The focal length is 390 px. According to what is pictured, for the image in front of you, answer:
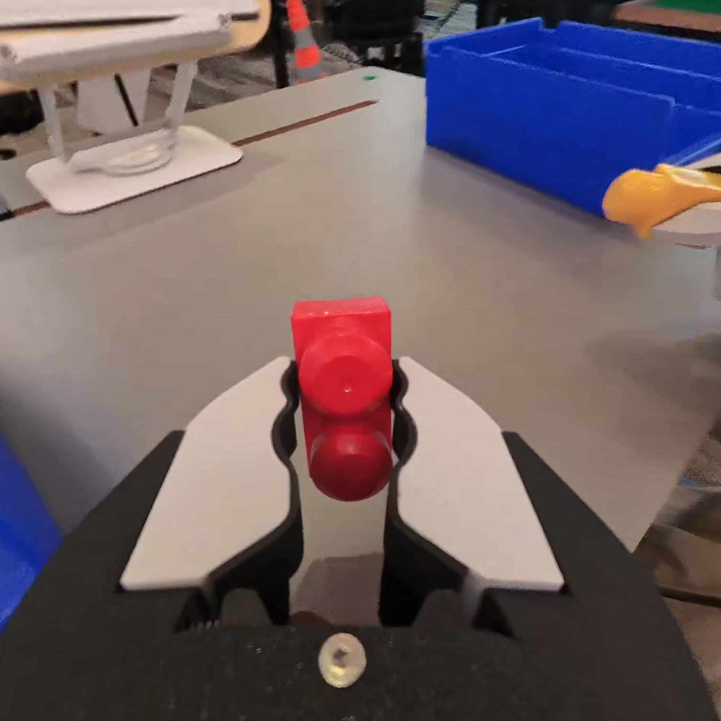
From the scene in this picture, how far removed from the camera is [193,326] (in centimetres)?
29.4

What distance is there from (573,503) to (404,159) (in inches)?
20.34

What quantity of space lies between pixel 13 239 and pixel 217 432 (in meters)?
0.444

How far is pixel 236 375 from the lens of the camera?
0.262 m

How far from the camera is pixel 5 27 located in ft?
1.036

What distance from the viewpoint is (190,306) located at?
1.018 feet

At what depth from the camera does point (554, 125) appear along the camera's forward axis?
1.313 ft

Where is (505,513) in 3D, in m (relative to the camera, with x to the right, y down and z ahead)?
(0.027, 0.029, 0.072)

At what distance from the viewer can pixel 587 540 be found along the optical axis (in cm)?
6.7

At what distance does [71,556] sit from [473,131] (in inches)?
21.18

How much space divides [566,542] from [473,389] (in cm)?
19.3

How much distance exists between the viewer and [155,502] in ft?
0.235

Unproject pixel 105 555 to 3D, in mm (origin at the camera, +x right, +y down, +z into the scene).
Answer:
(-43, 33, 61)

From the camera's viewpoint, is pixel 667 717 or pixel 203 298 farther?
pixel 203 298

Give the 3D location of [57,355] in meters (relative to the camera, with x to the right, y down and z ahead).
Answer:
(-0.220, -0.002, 0.272)

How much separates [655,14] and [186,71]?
1564mm

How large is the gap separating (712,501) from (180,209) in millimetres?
530

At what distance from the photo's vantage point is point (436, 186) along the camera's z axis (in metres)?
0.457

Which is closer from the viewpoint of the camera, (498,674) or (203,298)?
(498,674)

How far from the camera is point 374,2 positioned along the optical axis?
8.027 ft
